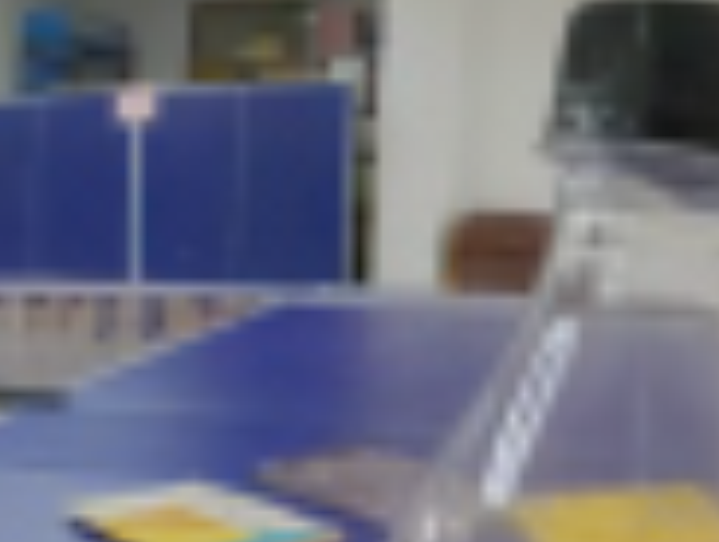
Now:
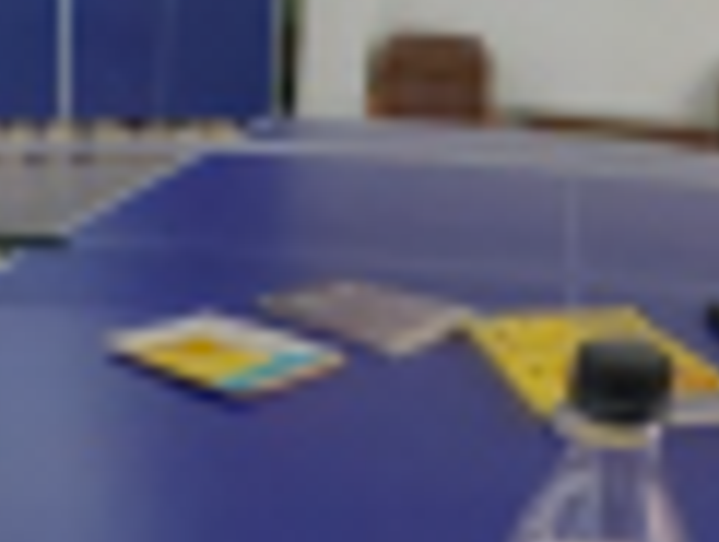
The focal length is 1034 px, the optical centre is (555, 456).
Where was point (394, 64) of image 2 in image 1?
[467, 243]
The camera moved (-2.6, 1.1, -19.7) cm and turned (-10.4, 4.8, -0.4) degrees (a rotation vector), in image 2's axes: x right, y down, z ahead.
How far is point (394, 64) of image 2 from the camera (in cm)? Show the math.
In image 1: (467, 243)
Lens distortion: too large to triangulate
Depth ≈ 568.3 cm
